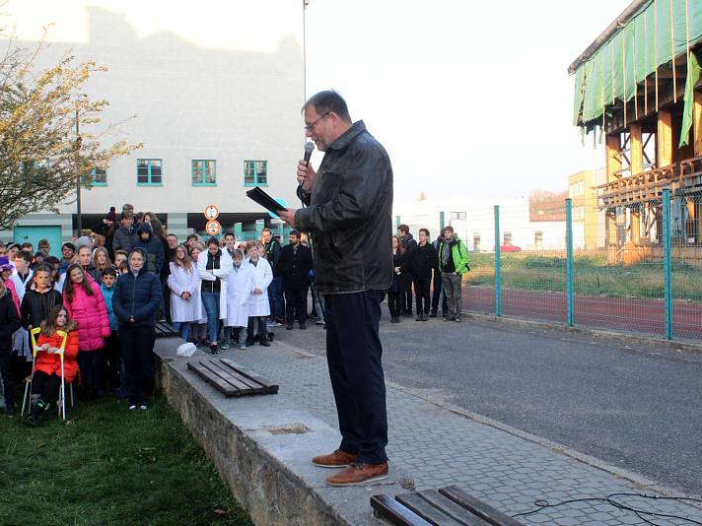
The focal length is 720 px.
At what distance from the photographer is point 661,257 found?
11.3 meters

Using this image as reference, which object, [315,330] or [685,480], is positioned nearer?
[685,480]

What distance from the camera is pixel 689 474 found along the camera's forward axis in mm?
5292

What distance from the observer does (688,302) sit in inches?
430

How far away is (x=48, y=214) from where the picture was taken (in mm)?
40055

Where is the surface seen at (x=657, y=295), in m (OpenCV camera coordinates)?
(4.88, 0.51, 11.43)

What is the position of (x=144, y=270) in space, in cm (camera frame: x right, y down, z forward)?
(-263, 9, 911)

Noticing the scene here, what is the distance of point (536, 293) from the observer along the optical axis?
14.1 meters

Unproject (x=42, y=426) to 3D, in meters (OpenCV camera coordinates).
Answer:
(-3.44, 1.82, 7.99)

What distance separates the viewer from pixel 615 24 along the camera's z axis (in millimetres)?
31517

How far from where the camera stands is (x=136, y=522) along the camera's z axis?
5.19 meters

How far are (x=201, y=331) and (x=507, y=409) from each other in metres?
6.46

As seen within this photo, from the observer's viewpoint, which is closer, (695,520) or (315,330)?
(695,520)

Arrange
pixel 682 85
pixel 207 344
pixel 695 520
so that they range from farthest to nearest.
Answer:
1. pixel 682 85
2. pixel 207 344
3. pixel 695 520

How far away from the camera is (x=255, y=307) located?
483 inches

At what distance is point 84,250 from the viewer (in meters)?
9.95

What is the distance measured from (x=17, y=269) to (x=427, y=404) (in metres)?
6.85

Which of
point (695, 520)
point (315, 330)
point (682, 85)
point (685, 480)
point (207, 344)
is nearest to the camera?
point (695, 520)

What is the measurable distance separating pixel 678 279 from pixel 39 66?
37.2m

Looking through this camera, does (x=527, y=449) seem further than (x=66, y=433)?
No

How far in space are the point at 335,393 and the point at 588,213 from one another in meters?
10.0

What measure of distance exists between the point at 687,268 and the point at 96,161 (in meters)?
14.5

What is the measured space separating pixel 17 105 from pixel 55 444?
9.90 meters
